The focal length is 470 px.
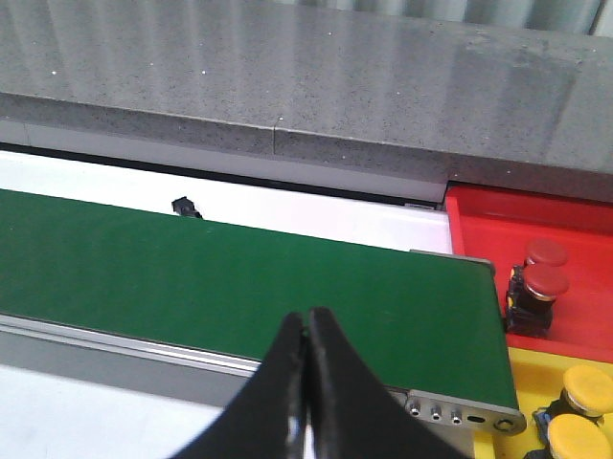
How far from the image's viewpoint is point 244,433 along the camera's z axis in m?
0.07

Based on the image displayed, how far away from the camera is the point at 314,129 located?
58.5cm

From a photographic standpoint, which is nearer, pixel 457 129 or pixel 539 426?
pixel 539 426

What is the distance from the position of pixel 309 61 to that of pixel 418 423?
2.512 ft

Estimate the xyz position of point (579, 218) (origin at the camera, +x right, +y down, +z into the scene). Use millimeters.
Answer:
(341, 0, 587)

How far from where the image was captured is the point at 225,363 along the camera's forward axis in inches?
13.71

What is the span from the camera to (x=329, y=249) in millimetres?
446

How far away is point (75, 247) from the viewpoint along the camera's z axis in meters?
0.43

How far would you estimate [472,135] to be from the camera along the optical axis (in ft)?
1.95

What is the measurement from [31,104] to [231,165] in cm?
27.0

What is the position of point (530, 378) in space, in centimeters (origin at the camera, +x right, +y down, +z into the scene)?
(19.5, 13.8, 40.9)

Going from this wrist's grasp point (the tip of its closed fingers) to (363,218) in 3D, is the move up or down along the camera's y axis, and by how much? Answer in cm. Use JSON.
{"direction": "up", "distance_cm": 3.2}

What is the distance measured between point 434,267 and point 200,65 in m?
0.50

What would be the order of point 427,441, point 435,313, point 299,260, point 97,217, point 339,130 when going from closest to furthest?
point 427,441
point 435,313
point 299,260
point 97,217
point 339,130

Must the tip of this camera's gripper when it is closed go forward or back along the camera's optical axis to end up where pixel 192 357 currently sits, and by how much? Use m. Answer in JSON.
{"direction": "forward", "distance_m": 0.234}

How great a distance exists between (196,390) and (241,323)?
6.6 cm

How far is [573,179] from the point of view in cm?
55.0

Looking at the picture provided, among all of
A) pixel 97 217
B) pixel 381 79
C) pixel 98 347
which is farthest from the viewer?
pixel 381 79

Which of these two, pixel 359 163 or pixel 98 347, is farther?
pixel 359 163

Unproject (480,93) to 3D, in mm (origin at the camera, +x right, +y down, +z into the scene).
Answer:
(263, -186, 706)

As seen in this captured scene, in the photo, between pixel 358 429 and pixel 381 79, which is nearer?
pixel 358 429

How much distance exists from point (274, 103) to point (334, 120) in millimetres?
89

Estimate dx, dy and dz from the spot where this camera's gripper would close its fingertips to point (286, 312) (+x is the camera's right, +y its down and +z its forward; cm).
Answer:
(-1.7, 4.4, 26.7)

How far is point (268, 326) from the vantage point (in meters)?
0.37

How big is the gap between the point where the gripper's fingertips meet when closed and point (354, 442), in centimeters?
5.4

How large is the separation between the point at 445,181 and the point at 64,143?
52.2 cm

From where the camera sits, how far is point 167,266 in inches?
16.40
